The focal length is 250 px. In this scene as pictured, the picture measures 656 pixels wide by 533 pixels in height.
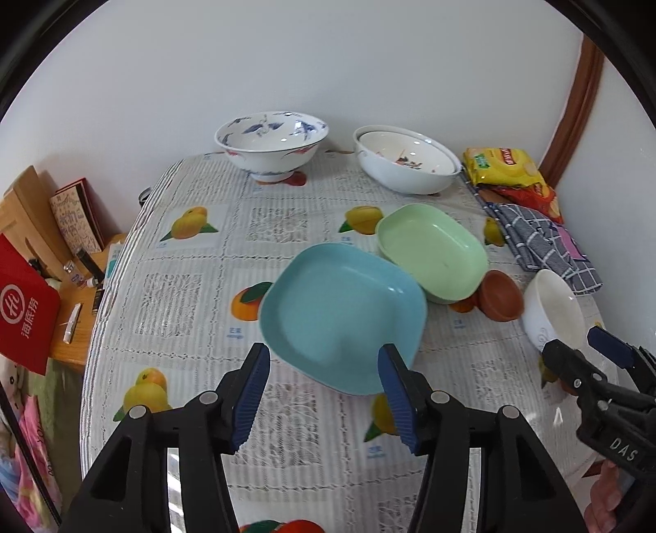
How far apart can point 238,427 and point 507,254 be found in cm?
44.6

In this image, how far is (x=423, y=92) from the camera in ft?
1.22

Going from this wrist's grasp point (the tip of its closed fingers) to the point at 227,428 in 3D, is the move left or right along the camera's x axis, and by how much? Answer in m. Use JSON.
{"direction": "left", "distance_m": 0.030}

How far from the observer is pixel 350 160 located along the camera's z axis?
445 mm

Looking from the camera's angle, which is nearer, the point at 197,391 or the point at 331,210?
the point at 197,391

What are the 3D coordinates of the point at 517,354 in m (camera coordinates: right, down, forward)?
(0.247, 0.087, 0.243)

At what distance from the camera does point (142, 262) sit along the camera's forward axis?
0.887ft

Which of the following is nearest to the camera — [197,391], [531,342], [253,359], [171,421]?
[171,421]

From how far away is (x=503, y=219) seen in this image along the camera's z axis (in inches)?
13.92

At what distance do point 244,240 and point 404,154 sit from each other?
0.36 meters

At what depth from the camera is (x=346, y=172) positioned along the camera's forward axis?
41.7 centimetres

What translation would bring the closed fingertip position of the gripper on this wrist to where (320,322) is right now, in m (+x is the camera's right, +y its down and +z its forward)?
(-0.003, 0.001, 0.113)

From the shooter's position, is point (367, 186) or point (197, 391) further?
point (367, 186)

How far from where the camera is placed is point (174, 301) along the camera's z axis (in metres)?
0.25

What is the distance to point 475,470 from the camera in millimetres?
166

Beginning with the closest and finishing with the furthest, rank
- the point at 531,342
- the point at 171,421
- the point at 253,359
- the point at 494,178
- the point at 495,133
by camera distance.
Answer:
the point at 171,421
the point at 253,359
the point at 531,342
the point at 494,178
the point at 495,133

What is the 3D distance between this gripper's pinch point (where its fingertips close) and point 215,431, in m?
0.08

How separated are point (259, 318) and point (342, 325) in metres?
0.08

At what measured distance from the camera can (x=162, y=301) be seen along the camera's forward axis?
24.5 centimetres

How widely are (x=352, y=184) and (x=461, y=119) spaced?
0.34 meters

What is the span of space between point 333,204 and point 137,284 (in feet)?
0.96

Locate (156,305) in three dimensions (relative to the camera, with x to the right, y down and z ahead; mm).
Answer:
(-191, 23, 241)

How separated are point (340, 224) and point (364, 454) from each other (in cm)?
26.7

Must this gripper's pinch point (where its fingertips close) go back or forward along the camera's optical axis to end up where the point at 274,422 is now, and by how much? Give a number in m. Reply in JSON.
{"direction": "forward", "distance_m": 0.062}

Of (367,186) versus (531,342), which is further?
(367,186)

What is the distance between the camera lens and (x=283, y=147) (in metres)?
0.41

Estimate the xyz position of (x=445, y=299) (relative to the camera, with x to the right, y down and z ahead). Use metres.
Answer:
(0.130, 0.015, 0.246)
